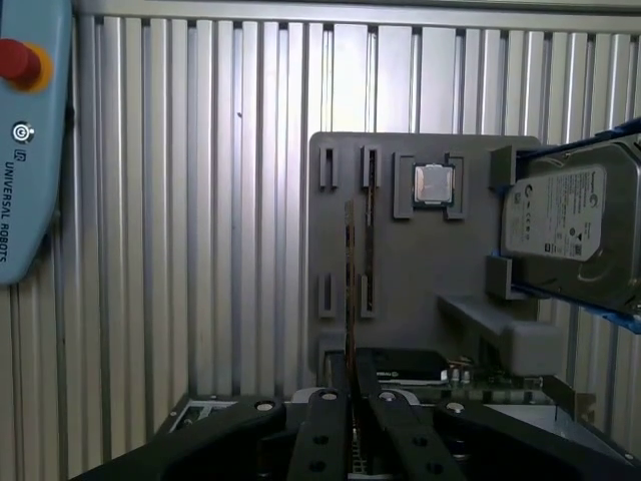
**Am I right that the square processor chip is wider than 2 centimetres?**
yes

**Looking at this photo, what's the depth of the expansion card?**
The depth is 29.1 centimetres.

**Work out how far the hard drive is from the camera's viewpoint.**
Somewhere near 26.4 centimetres.

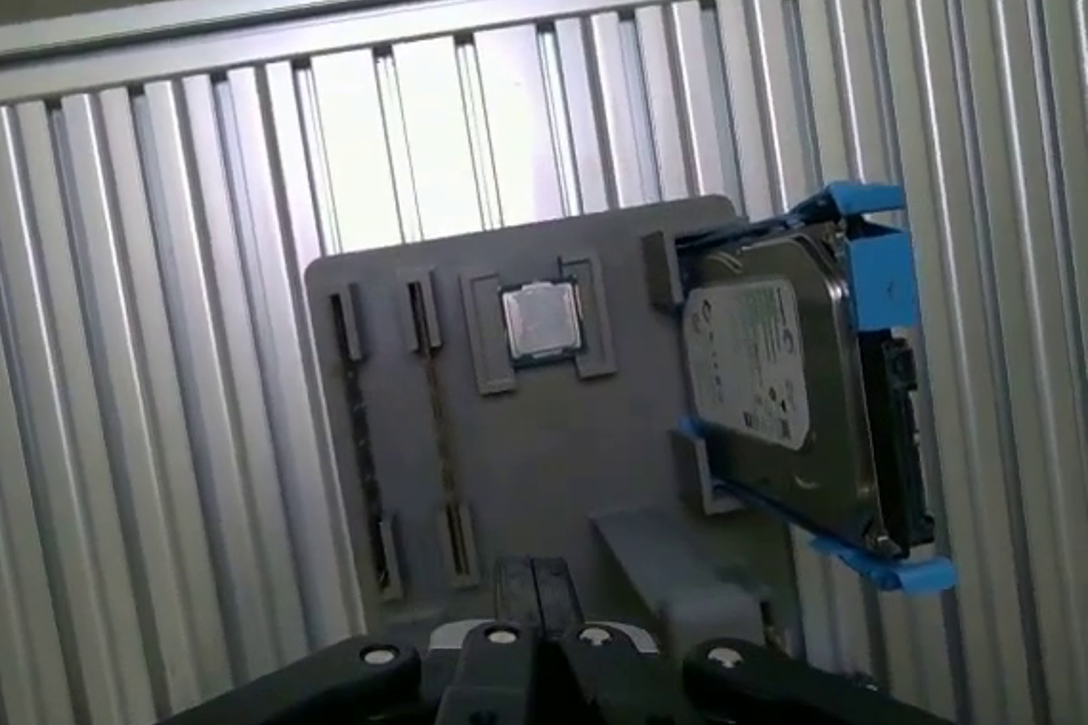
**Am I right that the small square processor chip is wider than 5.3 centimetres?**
no

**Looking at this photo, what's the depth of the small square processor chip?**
The depth is 34.7 centimetres.

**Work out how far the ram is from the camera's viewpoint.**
Somewhere near 35.9 centimetres.

